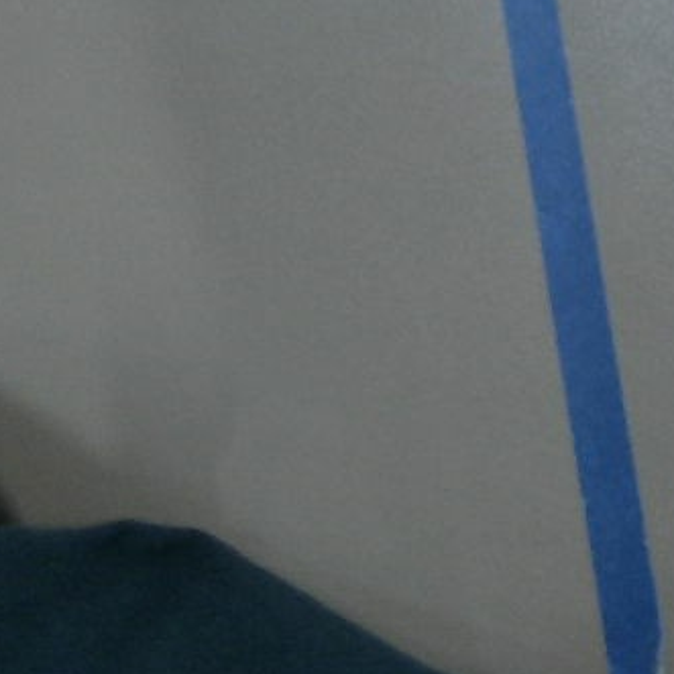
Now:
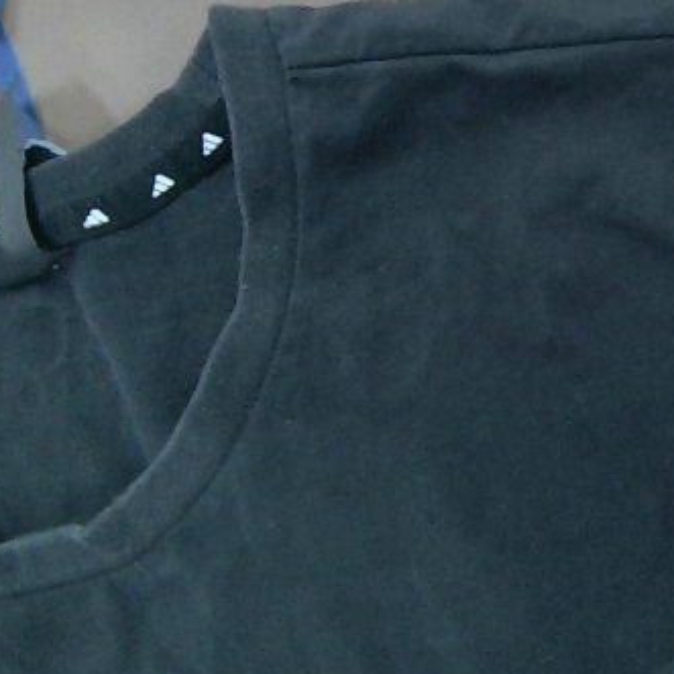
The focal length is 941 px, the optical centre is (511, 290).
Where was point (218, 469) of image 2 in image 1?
out of view
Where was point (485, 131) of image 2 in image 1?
out of view
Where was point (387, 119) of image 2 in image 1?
out of view
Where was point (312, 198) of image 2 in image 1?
out of view
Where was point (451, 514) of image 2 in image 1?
out of view
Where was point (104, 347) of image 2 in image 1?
out of view
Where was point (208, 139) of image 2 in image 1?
out of view
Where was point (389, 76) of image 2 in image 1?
out of view
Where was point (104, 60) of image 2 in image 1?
out of view
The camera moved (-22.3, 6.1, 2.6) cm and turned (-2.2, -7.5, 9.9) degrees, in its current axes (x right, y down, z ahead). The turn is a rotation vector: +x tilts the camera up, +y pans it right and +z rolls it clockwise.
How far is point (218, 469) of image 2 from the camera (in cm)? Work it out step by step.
Same point in image 1: out of view, so can't triangulate
Depth by eye ≈ 23.7 cm
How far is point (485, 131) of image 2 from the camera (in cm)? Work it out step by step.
Same point in image 1: out of view, so can't triangulate
Depth by eye ≈ 22.0 cm
